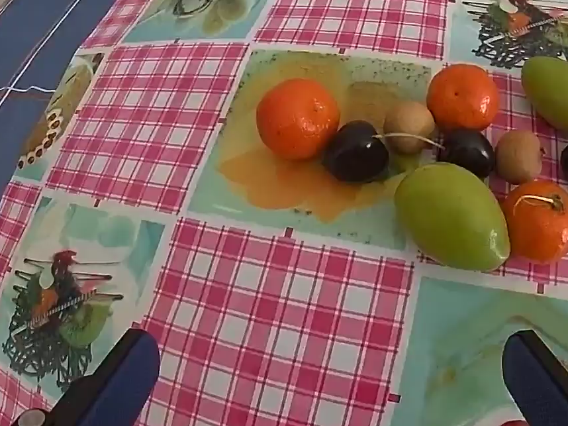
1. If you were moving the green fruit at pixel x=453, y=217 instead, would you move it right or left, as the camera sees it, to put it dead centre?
left
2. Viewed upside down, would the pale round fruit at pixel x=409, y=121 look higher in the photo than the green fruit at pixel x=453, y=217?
no
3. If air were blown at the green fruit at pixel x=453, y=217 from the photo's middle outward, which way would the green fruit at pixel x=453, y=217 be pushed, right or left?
right
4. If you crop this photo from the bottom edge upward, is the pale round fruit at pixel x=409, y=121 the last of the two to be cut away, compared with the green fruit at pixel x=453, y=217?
yes
